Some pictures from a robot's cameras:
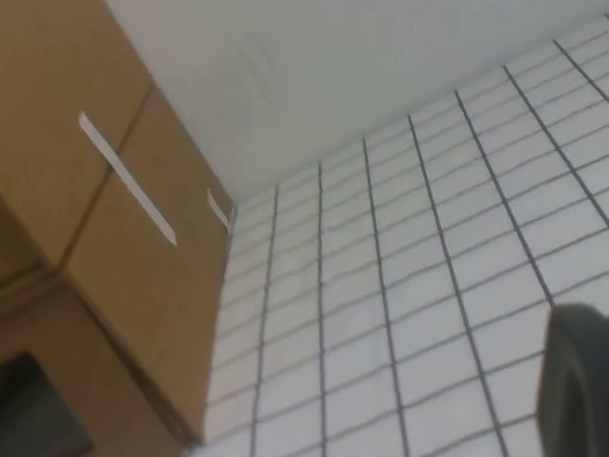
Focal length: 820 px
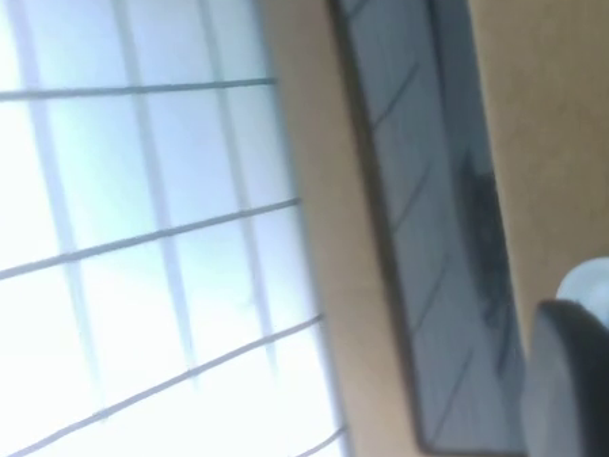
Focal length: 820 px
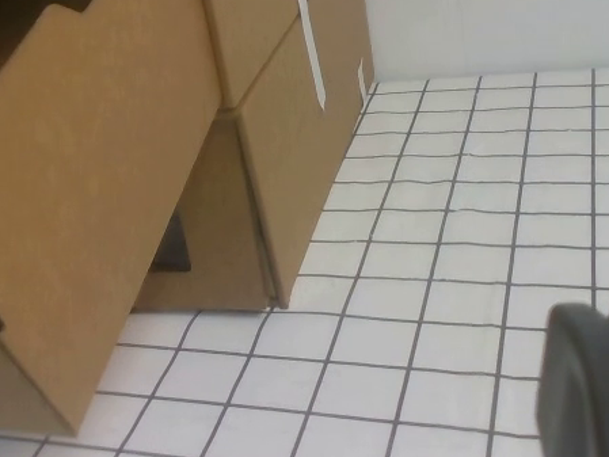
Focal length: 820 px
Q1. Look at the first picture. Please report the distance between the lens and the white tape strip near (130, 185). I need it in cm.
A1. 59.9 cm

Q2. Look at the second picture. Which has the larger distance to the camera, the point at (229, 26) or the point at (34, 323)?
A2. the point at (229, 26)

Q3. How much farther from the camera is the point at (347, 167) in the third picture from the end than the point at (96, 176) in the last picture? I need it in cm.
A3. 42.3 cm

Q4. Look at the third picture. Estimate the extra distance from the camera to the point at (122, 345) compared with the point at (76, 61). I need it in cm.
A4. 20.5 cm

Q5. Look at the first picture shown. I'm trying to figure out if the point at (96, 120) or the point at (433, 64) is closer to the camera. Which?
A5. the point at (96, 120)

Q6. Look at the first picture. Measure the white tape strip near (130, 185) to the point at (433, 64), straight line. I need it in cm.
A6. 32.1 cm

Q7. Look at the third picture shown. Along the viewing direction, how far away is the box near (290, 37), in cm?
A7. 53.1 cm

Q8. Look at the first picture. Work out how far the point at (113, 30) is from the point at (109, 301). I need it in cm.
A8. 32.6 cm

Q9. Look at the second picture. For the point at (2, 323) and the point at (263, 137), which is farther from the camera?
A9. the point at (263, 137)

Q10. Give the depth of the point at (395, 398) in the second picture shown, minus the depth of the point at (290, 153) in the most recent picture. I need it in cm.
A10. -20.8 cm

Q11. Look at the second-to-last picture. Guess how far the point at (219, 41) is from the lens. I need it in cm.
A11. 30.3 cm

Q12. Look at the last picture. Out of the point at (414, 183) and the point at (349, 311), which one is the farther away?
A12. the point at (414, 183)

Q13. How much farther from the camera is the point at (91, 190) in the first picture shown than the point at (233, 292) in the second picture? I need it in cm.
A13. 23.6 cm

